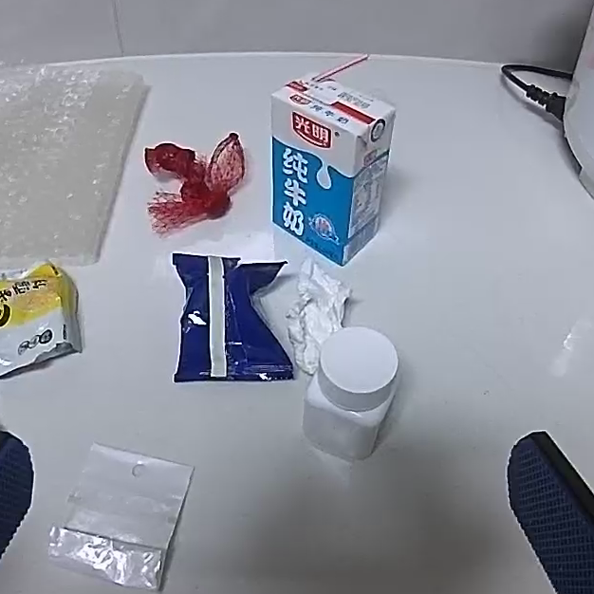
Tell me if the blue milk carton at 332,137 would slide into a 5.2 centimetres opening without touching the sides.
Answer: Nope.
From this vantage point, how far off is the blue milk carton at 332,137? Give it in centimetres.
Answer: 32.4 centimetres.
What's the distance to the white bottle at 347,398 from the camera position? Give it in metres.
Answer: 0.261 metres.
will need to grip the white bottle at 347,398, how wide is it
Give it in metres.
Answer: 0.038 metres.
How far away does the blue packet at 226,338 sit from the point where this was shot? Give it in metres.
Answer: 0.334 metres.
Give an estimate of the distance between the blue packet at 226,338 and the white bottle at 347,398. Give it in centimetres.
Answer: 9.7 centimetres.
